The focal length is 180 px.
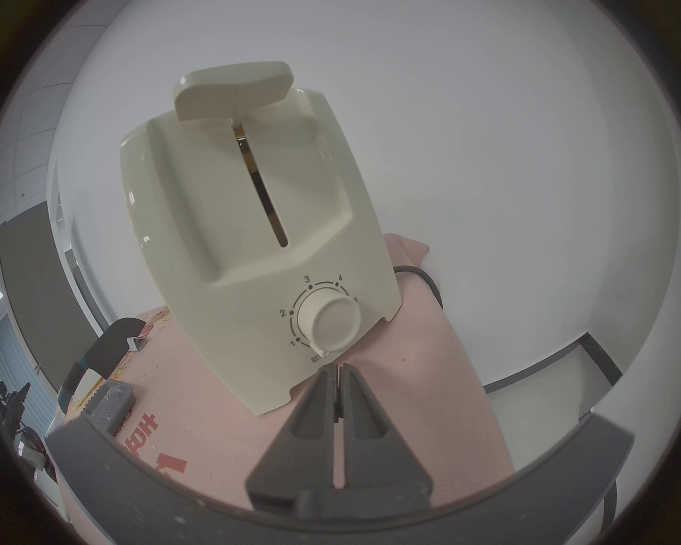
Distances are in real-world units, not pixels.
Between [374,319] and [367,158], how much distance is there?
283mm

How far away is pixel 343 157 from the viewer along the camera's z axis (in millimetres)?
94

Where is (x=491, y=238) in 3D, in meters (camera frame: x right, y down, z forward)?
(0.309, -0.067, 0.307)

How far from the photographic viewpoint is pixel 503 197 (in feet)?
0.872

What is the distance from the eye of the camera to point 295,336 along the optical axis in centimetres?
8.5

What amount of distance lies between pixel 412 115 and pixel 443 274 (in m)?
0.312

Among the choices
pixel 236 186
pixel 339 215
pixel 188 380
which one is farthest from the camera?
pixel 188 380

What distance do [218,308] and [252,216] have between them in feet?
0.141

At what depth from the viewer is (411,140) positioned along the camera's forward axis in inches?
10.21

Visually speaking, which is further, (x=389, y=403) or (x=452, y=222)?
(x=452, y=222)

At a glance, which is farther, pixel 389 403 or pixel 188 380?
pixel 188 380

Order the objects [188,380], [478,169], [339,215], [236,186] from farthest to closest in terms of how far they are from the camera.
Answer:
1. [478,169]
2. [188,380]
3. [339,215]
4. [236,186]

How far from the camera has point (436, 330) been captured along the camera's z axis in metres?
0.106

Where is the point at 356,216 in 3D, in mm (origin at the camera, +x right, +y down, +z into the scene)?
(9, -31, 101)

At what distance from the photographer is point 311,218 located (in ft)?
0.300

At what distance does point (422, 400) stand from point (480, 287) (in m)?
0.402

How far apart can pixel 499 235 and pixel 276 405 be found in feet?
1.457

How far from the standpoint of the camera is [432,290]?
172mm

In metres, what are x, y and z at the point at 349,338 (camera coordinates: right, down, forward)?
(0.005, 0.034, 0.090)

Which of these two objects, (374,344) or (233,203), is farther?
(374,344)

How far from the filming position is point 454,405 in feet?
0.204

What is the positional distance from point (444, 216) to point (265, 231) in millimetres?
340

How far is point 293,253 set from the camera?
86 millimetres
